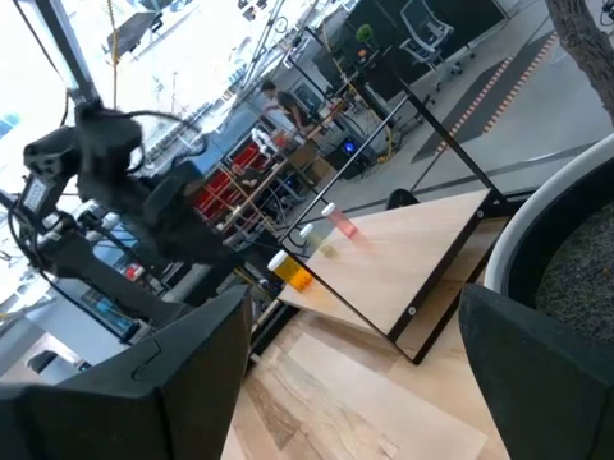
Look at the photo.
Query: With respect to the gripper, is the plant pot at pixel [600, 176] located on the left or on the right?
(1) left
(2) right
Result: 2
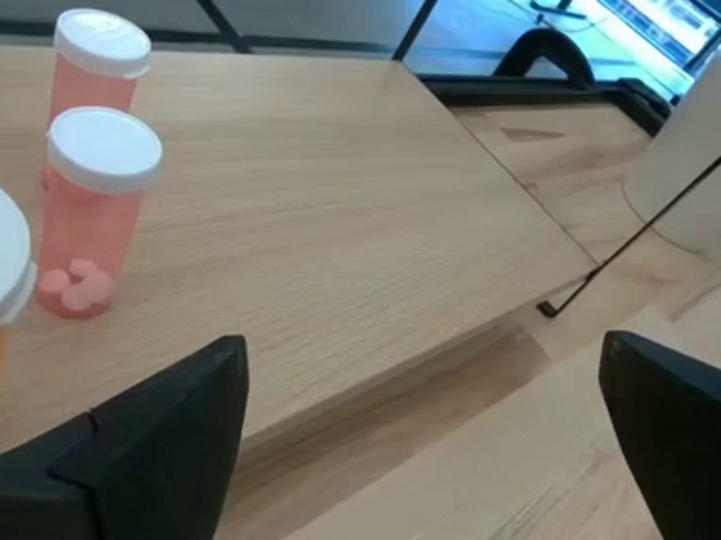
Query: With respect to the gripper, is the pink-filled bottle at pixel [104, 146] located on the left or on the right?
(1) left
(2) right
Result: 1
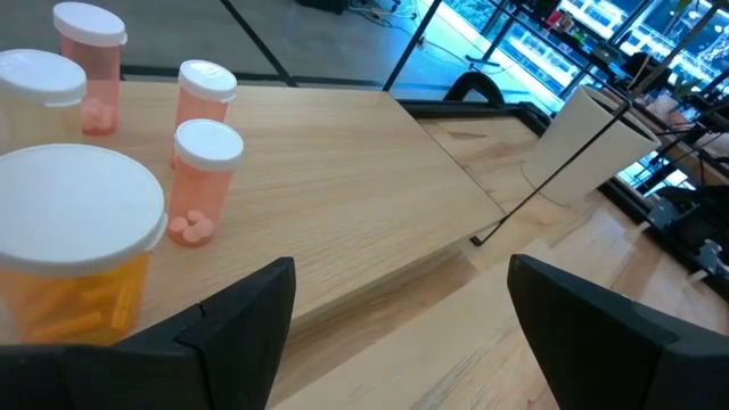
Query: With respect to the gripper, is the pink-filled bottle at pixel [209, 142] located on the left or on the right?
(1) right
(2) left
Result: 2
